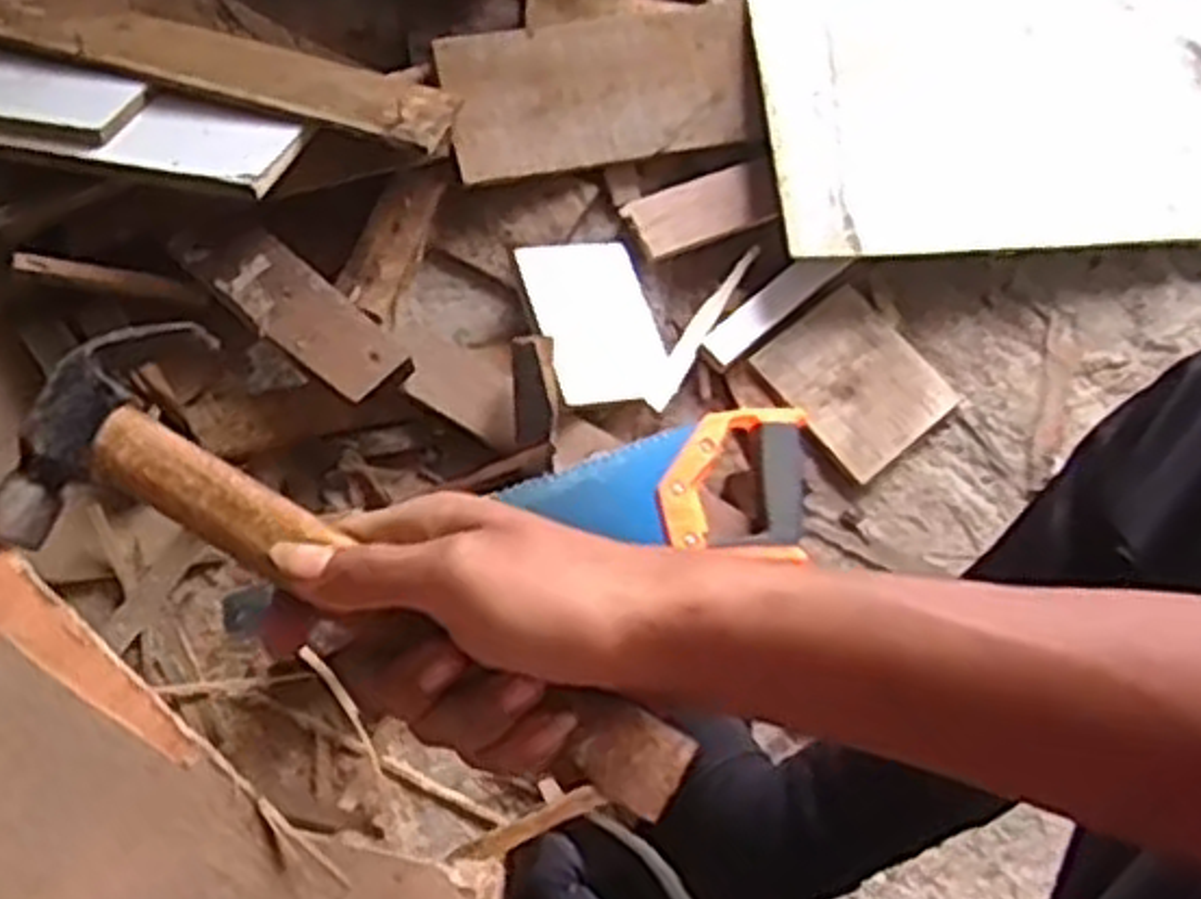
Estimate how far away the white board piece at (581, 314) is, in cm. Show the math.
Opposite edges: (567, 244), (625, 404)
Actual span ~ 13.2 cm
Span in pixels = sqrt((625 - 567)**2 + (404 - 244)**2) = 170 px
Focal length ~ 1220 px
Distance from the camera = focal length * actual span / span in pixels = 1220 * 13.2 / 170 = 94.7 cm
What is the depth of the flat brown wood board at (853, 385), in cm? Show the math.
Opposite edges: (797, 319), (914, 449)
Actual span ~ 14.0 cm
Span in pixels = sqrt((914 - 797)**2 + (449 - 319)**2) = 175 px
Distance from the camera = focal length * actual span / span in pixels = 1220 * 14.0 / 175 = 97.6 cm
